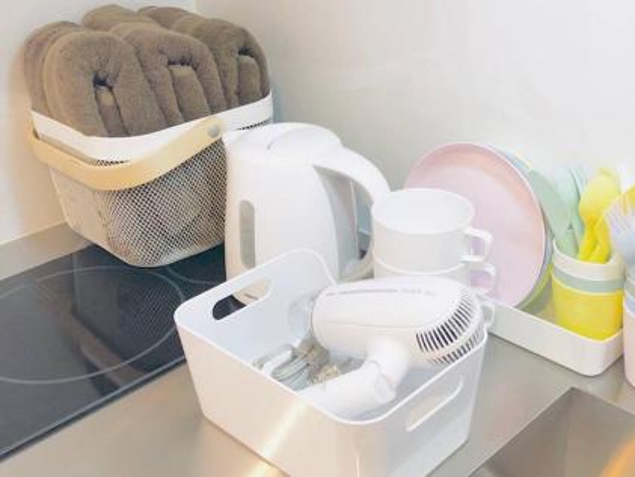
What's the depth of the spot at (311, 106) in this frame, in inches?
around 64.5in
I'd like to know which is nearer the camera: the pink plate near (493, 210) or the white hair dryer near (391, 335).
the white hair dryer
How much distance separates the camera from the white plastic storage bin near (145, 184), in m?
around 1.464m
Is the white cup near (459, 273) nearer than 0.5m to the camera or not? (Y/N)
N
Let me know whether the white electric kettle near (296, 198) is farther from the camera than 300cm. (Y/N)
N
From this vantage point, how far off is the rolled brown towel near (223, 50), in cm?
around 151.9cm
